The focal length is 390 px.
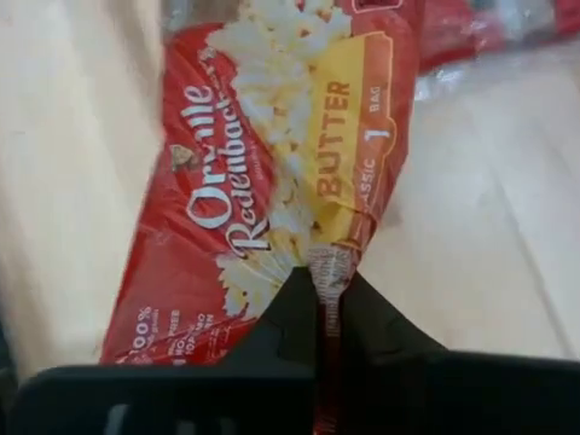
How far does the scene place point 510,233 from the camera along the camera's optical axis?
0.170 metres

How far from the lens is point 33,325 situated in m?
0.217

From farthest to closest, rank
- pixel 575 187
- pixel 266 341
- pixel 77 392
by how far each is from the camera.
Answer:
pixel 575 187 > pixel 266 341 > pixel 77 392

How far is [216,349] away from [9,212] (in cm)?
20.6

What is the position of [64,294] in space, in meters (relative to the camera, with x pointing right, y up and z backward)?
(-0.128, -0.043, -0.214)

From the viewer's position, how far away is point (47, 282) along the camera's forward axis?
0.711 ft

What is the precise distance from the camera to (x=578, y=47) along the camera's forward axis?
0.171 m

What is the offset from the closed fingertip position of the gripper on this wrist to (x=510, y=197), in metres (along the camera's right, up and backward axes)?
(0.089, 0.028, -0.062)

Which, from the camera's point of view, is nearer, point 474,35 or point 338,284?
point 338,284

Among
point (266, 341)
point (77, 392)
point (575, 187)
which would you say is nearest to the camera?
point (77, 392)

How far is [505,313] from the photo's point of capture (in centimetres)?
16.8

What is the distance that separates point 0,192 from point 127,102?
0.101m

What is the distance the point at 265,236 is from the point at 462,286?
11.4 cm

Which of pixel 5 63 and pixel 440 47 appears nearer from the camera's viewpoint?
pixel 440 47

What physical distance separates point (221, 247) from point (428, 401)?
64 millimetres

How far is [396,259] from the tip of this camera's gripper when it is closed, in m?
0.082

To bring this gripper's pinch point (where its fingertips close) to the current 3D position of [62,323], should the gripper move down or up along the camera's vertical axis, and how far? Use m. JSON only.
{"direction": "down", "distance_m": 0.041}

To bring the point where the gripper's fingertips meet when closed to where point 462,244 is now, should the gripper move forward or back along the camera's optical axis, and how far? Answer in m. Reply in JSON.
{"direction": "forward", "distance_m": 0.064}

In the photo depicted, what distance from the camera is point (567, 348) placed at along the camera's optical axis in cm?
16.3

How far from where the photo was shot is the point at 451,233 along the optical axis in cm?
17.5

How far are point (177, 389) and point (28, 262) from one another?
0.237 m

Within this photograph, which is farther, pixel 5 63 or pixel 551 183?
pixel 5 63

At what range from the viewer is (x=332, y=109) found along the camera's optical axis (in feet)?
0.301

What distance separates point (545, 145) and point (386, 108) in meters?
0.119

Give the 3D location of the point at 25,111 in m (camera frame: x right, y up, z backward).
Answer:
(-0.162, 0.065, -0.231)

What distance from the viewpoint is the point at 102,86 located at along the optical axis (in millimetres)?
220

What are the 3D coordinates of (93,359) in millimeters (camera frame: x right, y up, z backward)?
(-107, -77, -206)
